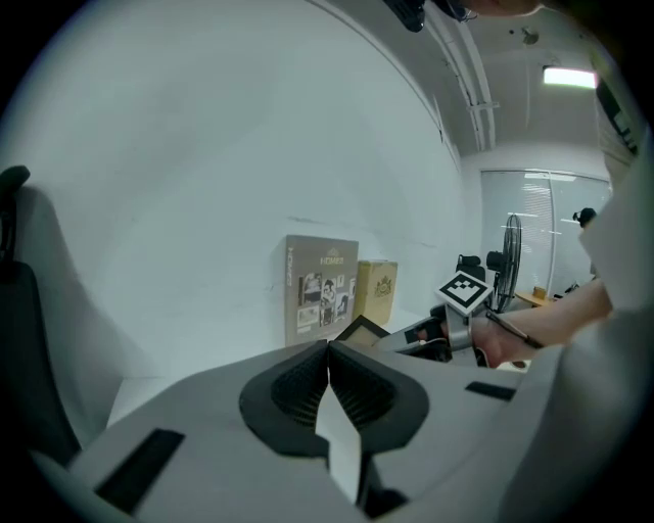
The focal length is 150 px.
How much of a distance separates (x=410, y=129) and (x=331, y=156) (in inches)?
24.43

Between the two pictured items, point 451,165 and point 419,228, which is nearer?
point 419,228

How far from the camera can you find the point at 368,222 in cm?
43.5

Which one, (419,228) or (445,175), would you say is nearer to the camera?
(419,228)

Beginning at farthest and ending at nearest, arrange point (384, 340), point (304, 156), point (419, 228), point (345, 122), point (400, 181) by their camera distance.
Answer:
point (419, 228) > point (400, 181) > point (345, 122) > point (304, 156) > point (384, 340)

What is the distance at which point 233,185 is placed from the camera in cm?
22.3

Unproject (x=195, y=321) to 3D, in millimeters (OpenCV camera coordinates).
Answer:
(-225, 101, 209)

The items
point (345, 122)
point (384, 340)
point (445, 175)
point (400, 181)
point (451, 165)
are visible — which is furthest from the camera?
point (451, 165)

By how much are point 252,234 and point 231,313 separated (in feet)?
0.486

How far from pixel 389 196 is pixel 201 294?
585 millimetres

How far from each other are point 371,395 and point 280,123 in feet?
1.366

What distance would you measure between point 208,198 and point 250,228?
0.086 meters

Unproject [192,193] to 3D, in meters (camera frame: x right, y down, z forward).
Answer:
(-0.211, -0.109, 0.186)

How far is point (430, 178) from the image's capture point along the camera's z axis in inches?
29.64

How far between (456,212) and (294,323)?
1.922 m

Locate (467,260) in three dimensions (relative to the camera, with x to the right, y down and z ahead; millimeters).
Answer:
(1828, -20, 1594)

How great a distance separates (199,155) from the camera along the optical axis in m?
0.178

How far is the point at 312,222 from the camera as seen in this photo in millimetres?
324

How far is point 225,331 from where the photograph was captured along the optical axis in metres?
0.241

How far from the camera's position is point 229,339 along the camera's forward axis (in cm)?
24.7

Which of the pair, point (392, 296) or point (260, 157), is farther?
point (392, 296)

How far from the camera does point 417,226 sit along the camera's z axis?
66.4cm

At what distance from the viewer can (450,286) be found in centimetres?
19.0
